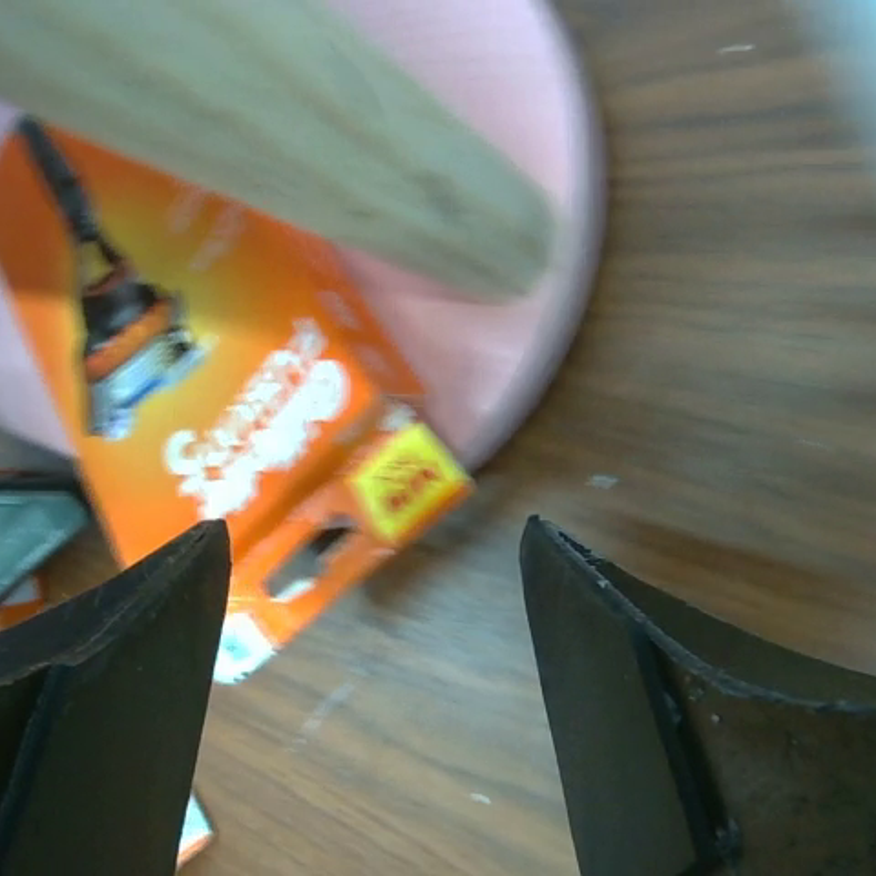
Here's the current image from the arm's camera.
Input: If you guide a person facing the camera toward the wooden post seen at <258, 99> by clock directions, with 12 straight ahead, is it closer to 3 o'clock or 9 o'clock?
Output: 3 o'clock
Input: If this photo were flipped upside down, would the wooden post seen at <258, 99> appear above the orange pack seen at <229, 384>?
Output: no
